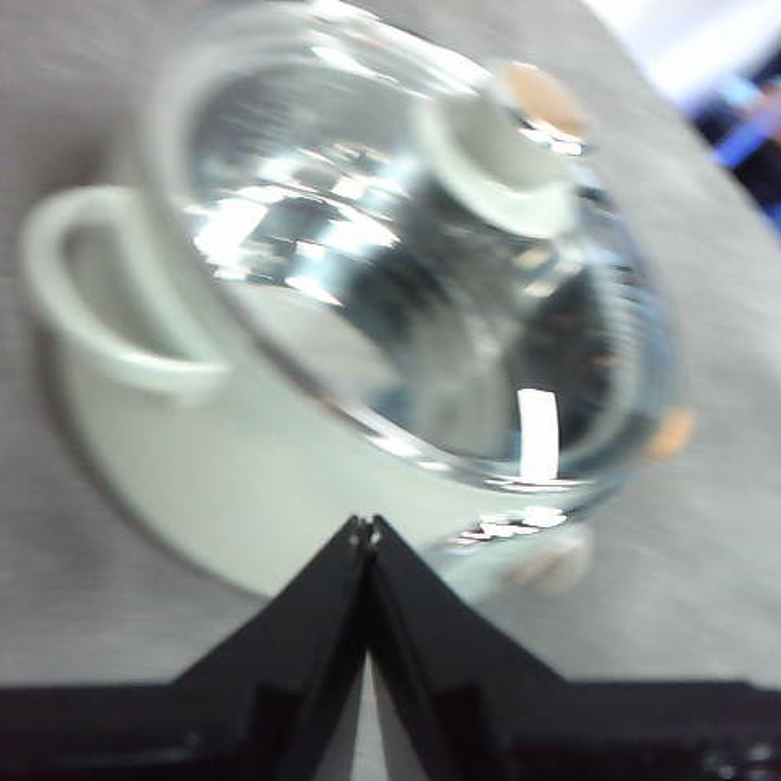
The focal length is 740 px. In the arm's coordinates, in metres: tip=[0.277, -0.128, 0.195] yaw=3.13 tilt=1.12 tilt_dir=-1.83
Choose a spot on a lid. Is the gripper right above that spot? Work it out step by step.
Lid: pixel (420, 275)
Where the gripper would land: (123, 777)
Error right in the picture ≈ 0.100 m
Error up in the picture ≈ 0.253 m
Picture right, in the arm's axes = (cos(yaw), sin(yaw)) = (cos(3.13), sin(3.13)) = (-1.000, 0.012)
Picture up, in the arm's axes = (-sin(yaw), cos(yaw)) = (-0.012, -1.000)
Move = error right × picture right + error up × picture up = 0.100 × (-1.000, 0.012) + 0.253 × (-0.012, -1.000) = (-0.103, -0.252) m
New position = tip + move = (0.277, -0.128) + (-0.103, -0.252) = (0.174, -0.380) m
Distance to move = √((-0.103)² + (-0.252)²) = 0.272 m
Lined up (within 0.02 m)? 0.272 ≥ 0.02, so no
